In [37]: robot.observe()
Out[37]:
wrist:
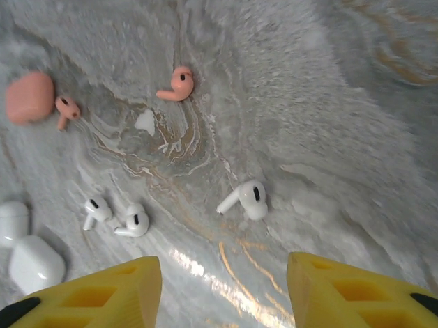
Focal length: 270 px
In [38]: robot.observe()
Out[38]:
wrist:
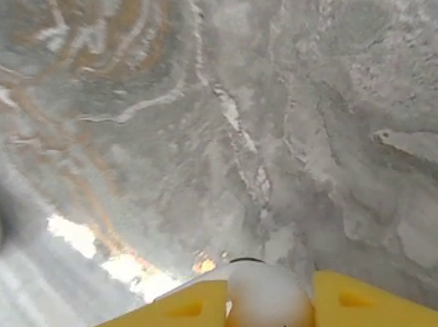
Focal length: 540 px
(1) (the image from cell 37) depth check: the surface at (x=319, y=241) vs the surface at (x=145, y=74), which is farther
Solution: The surface at (x=145, y=74).
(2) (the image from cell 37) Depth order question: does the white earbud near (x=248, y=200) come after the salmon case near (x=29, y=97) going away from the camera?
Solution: Nope.
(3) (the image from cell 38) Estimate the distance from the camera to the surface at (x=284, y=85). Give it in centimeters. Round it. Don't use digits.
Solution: Twelve centimetres.
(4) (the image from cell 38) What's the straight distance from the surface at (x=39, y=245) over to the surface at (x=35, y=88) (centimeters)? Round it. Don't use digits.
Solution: Four centimetres.
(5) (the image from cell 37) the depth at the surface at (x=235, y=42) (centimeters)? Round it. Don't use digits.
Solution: Eighteen centimetres.
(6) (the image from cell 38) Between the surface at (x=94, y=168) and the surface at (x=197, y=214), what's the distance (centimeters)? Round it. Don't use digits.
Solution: Three centimetres.
